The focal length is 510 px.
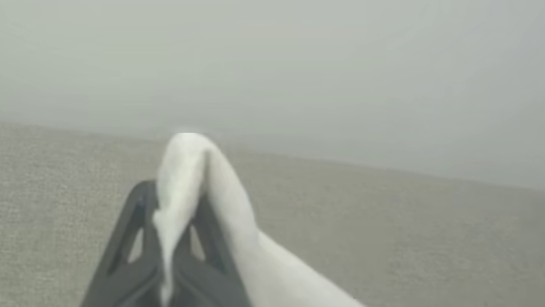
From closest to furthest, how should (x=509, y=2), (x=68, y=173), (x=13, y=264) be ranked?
(x=13, y=264), (x=68, y=173), (x=509, y=2)

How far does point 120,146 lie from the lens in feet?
1.281

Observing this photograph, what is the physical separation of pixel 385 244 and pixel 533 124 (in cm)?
43.2

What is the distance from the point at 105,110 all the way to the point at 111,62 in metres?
0.057

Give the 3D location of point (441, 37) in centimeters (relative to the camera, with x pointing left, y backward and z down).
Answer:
(-18.3, -60.1, -12.8)

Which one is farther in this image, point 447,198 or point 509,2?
point 509,2

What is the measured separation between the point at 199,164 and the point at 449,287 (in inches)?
10.91

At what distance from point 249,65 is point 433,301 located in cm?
33.2

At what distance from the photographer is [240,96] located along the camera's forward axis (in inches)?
22.79

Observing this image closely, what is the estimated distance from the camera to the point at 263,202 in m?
0.360

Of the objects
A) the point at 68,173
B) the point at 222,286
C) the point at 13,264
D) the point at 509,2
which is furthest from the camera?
the point at 509,2

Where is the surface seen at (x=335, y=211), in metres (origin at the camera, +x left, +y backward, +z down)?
(-0.043, -0.376, 0.041)

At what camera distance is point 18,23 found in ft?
1.577

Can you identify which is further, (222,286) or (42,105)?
(42,105)

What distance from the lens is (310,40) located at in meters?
0.565

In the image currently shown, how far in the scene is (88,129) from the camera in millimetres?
551

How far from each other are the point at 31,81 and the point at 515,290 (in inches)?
18.58

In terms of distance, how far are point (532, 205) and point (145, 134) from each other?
1.270ft

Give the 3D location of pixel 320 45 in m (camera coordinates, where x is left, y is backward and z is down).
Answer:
(-0.049, -0.570, -0.118)

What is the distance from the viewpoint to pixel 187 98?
0.565 meters

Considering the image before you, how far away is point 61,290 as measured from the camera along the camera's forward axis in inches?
9.38

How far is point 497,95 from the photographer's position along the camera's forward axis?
658mm

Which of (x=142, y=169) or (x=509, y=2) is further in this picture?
(x=509, y=2)
